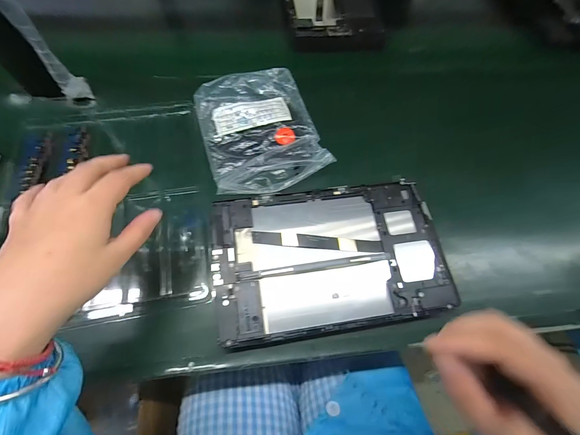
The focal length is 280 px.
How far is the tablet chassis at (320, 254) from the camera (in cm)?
29.2
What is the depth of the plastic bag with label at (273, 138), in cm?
35.7
